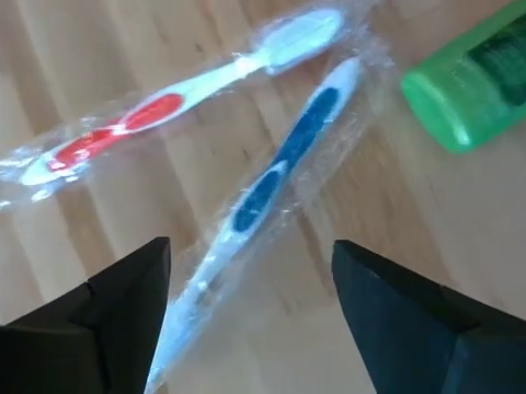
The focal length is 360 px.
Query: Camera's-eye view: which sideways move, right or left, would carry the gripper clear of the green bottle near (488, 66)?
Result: left
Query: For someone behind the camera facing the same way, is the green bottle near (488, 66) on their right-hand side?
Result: yes
